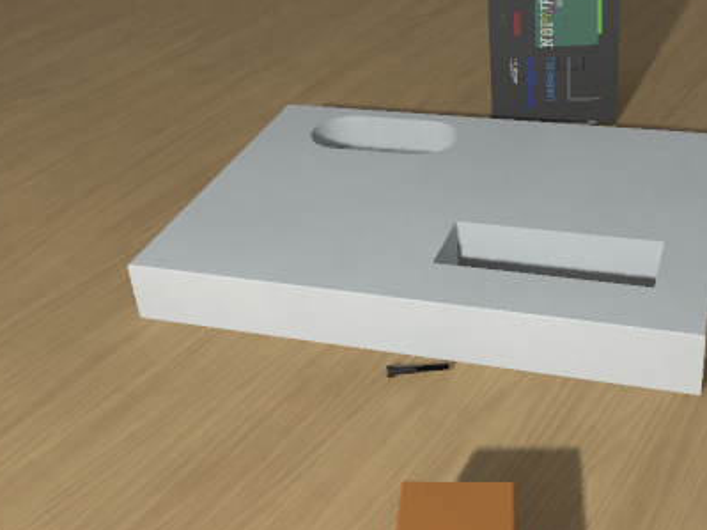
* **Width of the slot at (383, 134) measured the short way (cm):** 3.5
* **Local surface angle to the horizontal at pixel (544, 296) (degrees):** 0
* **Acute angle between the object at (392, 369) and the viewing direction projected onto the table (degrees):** 85
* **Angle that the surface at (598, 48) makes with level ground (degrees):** 90
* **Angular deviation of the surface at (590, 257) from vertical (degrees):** 0
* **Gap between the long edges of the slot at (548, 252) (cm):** 3.1
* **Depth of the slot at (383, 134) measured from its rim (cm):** 1.7
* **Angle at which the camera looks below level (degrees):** 32
